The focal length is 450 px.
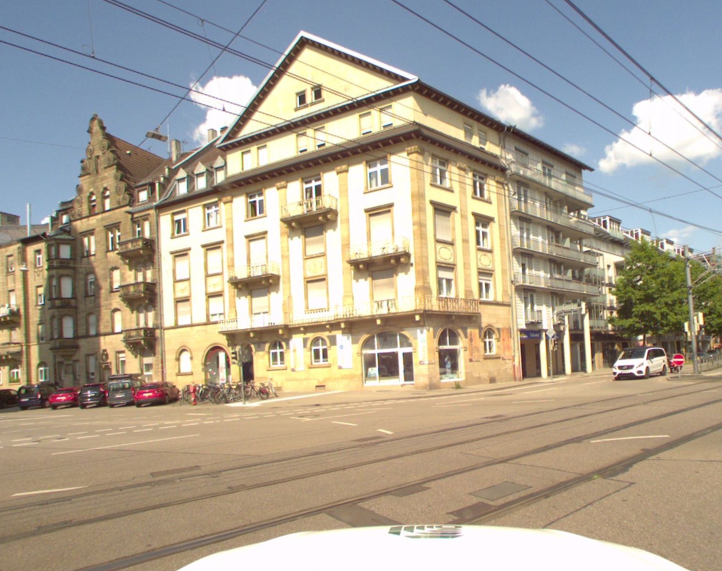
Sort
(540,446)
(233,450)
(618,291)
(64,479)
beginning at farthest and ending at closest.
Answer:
(618,291)
(233,450)
(64,479)
(540,446)

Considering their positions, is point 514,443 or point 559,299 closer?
point 514,443

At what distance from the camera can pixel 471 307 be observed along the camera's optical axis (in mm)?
28612

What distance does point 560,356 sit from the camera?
41.8 meters

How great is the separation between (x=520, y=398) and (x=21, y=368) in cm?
4966

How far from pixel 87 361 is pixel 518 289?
3822 cm

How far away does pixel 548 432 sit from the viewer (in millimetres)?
7976

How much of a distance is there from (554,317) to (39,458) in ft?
113

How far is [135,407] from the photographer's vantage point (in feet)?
101

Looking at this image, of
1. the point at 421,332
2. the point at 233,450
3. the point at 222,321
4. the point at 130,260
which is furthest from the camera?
the point at 130,260

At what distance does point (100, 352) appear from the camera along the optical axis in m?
42.3

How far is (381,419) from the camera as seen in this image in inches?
499

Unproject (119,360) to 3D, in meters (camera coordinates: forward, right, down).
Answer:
(41.33, -20.42, 6.63)

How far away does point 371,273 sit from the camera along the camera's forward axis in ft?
96.0

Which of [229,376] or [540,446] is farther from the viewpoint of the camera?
[229,376]

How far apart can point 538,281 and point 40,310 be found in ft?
151

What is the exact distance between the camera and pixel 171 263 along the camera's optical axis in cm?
3880

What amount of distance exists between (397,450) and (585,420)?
15.6 feet

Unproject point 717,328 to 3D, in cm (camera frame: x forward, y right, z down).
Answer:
(6075, 5337, 588)

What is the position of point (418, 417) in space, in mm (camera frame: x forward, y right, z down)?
(12434, 1686, 3719)

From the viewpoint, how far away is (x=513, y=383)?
94.5ft

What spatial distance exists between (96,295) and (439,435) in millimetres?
42416

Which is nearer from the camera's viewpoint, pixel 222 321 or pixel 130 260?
pixel 222 321
